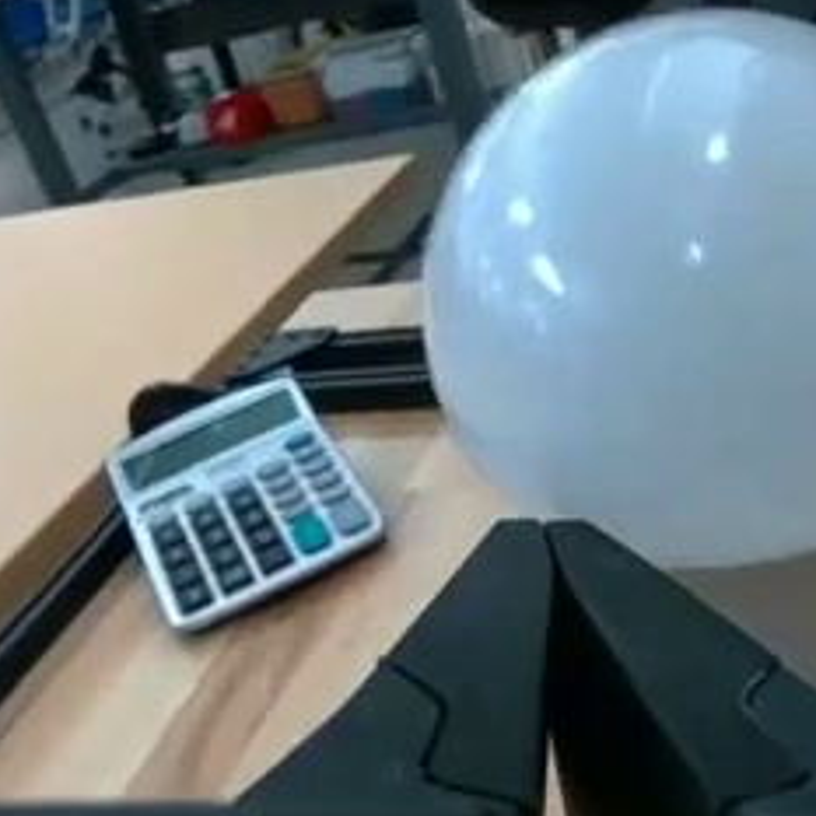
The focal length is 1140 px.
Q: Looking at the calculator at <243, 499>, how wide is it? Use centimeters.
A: 12.0 cm
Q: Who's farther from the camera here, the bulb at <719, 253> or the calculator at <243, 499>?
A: The calculator
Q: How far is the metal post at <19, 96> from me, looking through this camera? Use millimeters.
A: 2980 mm
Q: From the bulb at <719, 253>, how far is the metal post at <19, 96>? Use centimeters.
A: 316.3 cm
